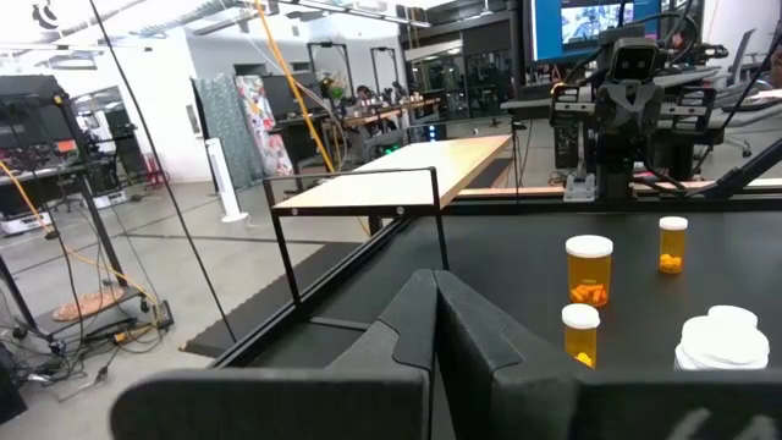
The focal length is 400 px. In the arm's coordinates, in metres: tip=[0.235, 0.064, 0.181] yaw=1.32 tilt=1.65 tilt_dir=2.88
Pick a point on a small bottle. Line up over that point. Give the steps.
Small bottle: pixel (579, 313)
Where the gripper would land: below the picture
Offset right in the picture ≈ 0.120 m
Offset up in the picture ≈ 0.185 m
Picture right, in the arm's axes = (cos(yaw), sin(yaw)) = (cos(1.32), sin(1.32)) = (0.248, 0.969)
Picture up, in the arm's axes = (-sin(yaw), cos(yaw)) = (-0.969, 0.248)
Move = offset right × picture right + offset up × picture up = 0.120 × (0.248, 0.969) + 0.185 × (-0.969, 0.248) = (-0.150, 0.162) m
Goal = tip + move = (0.235, 0.064) + (-0.150, 0.162) = (0.085, 0.226) m
Length of the move = √((-0.150)² + 0.162²) = 0.221 m
Already lined up (within 0.02 m)? 0.221 ≥ 0.02, so no
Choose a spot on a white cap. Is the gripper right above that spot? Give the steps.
White cap: pixel (584, 246)
Where the gripper would land: below the picture
Offset right in the picture ≈ 0.174 m
Offset up in the picture ≈ 0.295 m
Picture right, in the arm's axes = (cos(yaw), sin(yaw)) = (cos(1.32), sin(1.32)) = (0.248, 0.969)
Picture up, in the arm's axes = (-sin(yaw), cos(yaw)) = (-0.969, 0.248)
Move = offset right × picture right + offset up × picture up = 0.174 × (0.248, 0.969) + 0.295 × (-0.969, 0.248) = (-0.243, 0.242) m
Goal = tip + move = (0.235, 0.064) + (-0.243, 0.242) = (-0.008, 0.306) m
Length of the move = √((-0.243)² + 0.242²) = 0.343 m
Lined up (within 0.02 m)? 0.343 ≥ 0.02, so no
